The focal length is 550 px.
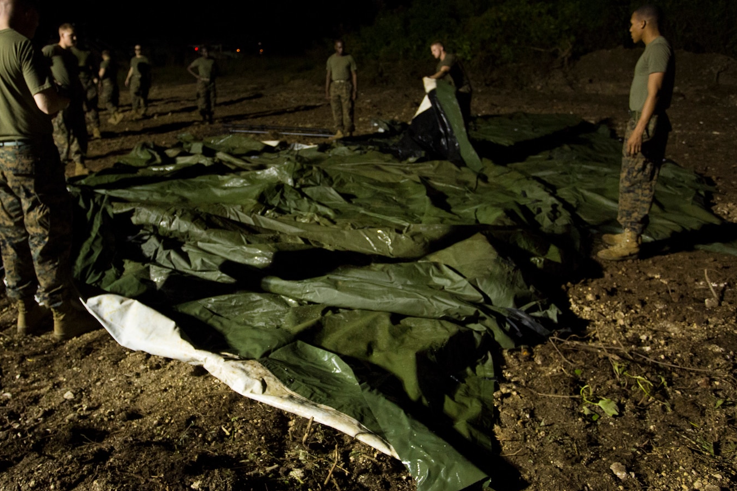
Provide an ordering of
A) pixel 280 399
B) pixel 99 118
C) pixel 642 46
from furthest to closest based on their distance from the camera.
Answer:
1. pixel 642 46
2. pixel 99 118
3. pixel 280 399

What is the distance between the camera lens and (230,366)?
2.72 meters

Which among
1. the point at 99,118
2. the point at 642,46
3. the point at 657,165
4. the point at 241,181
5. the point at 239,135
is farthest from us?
the point at 642,46

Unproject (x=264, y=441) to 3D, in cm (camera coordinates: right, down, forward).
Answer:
(-47, 89, 248)

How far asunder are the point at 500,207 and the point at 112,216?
3.10m

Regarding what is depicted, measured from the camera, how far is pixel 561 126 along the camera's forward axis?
25.6 feet

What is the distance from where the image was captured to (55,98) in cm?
279

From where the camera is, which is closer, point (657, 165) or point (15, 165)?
point (15, 165)

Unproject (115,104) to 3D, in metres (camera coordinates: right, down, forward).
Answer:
(-4.98, -2.78, 10.48)

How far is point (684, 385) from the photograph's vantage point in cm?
298

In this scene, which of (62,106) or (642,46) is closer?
(62,106)

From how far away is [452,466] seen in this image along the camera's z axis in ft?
7.27

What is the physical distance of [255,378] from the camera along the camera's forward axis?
267 cm

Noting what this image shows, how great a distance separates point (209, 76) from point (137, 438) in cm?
833

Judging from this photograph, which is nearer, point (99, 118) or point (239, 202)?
point (239, 202)

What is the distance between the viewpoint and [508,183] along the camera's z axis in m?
5.38

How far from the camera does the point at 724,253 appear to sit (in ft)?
14.9

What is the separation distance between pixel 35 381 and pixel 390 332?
1.92 meters

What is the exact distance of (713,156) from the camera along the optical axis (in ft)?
23.5

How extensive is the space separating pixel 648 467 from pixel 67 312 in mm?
3099

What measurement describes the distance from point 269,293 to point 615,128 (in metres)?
7.32

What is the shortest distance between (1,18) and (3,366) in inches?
73.1

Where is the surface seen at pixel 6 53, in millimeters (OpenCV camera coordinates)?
(-1837, -975, 2668)
